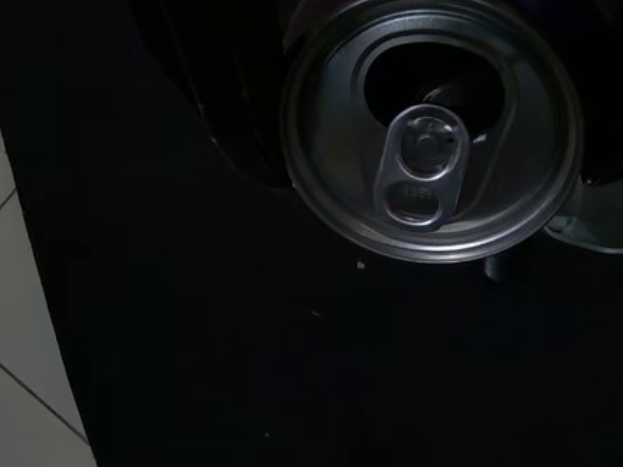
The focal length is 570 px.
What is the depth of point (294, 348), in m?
0.609
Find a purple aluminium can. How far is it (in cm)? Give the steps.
Position in the image: (442, 46)
Opposite edges: (291, 67), (592, 83)
Size in the image = √((592 - 291)² + (83 - 67)²) = 301 px
Physical size ≈ 4.3 cm
Depth = focal length · physical size / size in the image = 570 · 4.3 / 301 = 8.1 cm
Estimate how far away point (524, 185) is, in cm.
9.0
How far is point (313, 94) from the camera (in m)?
0.085
